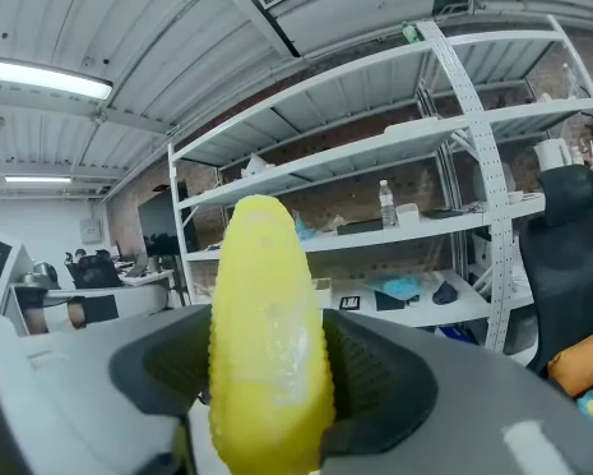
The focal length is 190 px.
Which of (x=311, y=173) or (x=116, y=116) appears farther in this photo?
(x=116, y=116)

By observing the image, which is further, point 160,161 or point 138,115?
point 160,161

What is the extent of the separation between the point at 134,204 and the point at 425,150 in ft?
13.73

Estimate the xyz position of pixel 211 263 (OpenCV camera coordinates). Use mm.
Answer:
(-985, 321, 2102)

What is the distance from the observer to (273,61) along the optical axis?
1459 millimetres

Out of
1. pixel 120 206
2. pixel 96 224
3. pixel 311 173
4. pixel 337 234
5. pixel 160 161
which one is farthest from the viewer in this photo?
pixel 96 224

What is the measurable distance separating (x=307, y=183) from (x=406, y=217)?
0.84 metres

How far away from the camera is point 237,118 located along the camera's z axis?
0.98 metres

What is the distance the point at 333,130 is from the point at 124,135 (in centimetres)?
297.6

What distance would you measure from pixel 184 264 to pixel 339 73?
161.0 centimetres

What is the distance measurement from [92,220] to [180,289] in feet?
14.52

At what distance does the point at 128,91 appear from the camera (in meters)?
1.21

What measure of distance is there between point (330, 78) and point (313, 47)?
32.66 inches

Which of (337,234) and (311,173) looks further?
(311,173)

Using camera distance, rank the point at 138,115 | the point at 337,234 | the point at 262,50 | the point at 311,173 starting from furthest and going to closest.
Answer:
1. the point at 138,115
2. the point at 262,50
3. the point at 311,173
4. the point at 337,234

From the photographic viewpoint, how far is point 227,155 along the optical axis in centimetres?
153.1

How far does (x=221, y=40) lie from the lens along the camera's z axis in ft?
3.50

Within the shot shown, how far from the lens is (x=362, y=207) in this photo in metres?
1.38

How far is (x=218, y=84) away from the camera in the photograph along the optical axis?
1.63 metres

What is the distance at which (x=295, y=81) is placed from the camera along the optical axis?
1379 millimetres

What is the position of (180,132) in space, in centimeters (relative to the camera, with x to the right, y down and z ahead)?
(-139.1, -126.4, 185.6)

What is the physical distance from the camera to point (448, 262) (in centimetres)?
119.5

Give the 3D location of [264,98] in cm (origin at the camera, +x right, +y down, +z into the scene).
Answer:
(-27.4, -130.4, 152.3)
